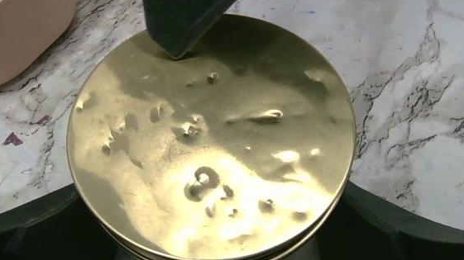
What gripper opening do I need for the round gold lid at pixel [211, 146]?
Looks like 3.1 in.
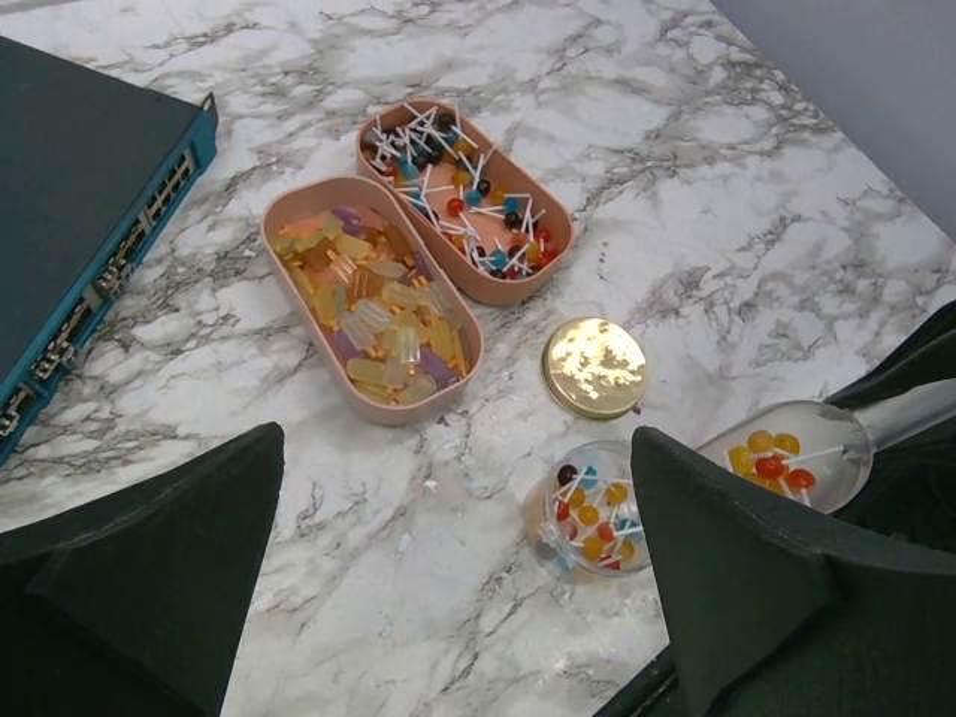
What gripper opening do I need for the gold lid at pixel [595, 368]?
Looks like 3.4 in.
